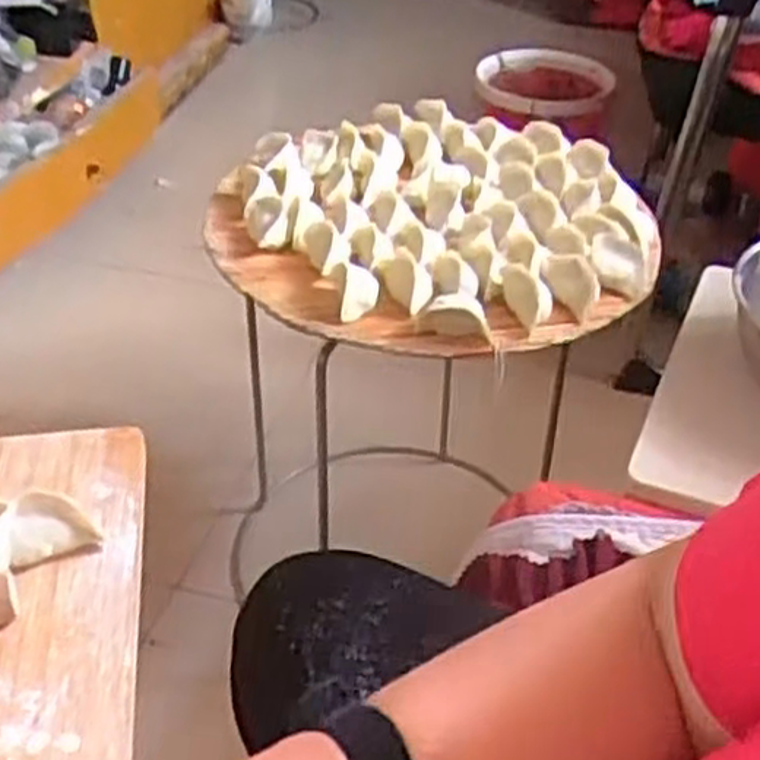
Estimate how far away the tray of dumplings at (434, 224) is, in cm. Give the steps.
Opposite edges: (220, 184), (660, 262)
True size: about 41.2 cm
Size in pixels = sqrt((660 - 220)^2 + (262 - 184)^2) = 447 px
Focal length: about 1040 px
Distance from the camera = focal length * true size / size in pixels = 1040 * 41.2 / 447 = 95.9 cm
